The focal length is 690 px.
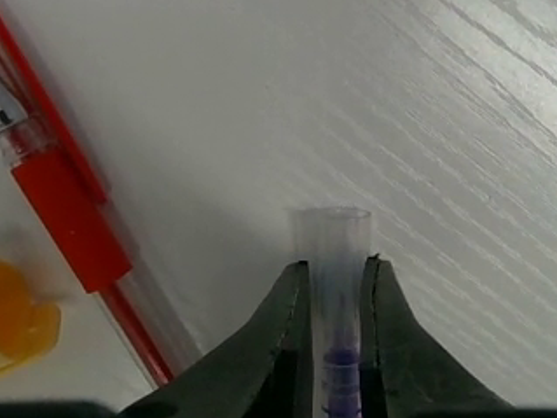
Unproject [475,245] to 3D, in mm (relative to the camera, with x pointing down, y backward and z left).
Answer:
(8, -150, -44)

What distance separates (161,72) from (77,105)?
0.72 inches

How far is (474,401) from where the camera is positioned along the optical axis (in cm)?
7.5

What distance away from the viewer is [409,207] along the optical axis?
148 millimetres

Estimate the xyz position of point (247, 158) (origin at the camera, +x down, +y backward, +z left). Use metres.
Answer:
(-0.011, -0.147, 0.006)

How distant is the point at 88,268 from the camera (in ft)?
0.477

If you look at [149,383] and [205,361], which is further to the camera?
[149,383]

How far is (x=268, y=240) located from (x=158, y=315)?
29 mm

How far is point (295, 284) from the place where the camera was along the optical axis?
0.416 feet

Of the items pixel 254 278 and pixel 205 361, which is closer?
pixel 205 361

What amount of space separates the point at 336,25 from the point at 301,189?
3.5cm

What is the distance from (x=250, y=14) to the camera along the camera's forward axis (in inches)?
5.54

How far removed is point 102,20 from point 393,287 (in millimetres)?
78

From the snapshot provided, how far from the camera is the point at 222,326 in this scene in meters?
0.154

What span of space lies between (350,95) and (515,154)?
0.039m

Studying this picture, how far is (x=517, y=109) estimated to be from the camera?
5.64 inches

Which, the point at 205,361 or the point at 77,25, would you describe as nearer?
the point at 205,361

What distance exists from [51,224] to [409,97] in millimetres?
77

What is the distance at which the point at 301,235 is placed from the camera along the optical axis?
0.150 m

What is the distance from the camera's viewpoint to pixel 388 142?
0.477ft

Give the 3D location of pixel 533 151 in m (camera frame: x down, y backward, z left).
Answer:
(-0.013, -0.145, -0.056)
